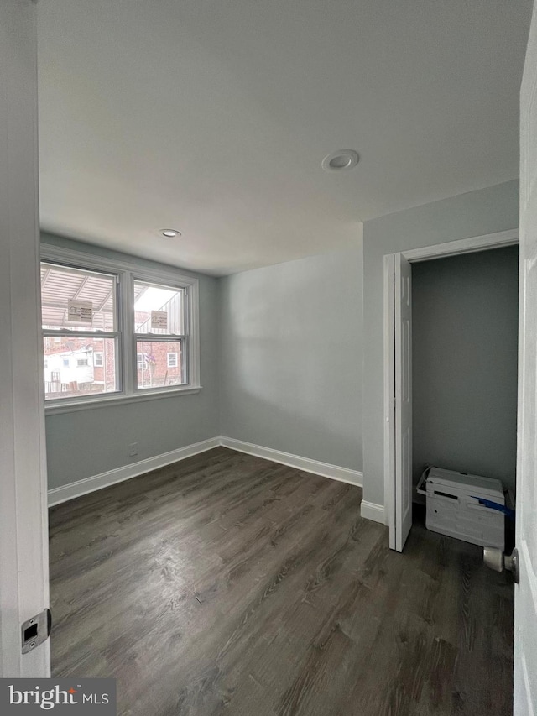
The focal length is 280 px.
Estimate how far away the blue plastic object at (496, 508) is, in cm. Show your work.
Opposite edges: (472, 496), (515, 515)
Real size ≈ 32.2 cm
Apparent size = √((515 - 472)² + (515 - 496)²) = 47 px
Distance = focal length × real size / apparent size = 280 × 32.2 / 47 = 191.8 cm
